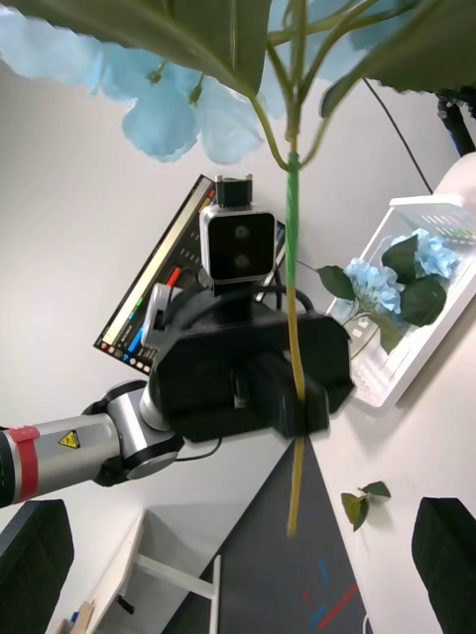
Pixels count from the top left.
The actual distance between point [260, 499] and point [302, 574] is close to 0.89 meters.
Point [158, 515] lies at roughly 2.85 meters from the camera.
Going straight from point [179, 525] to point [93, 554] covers 0.69 meters.
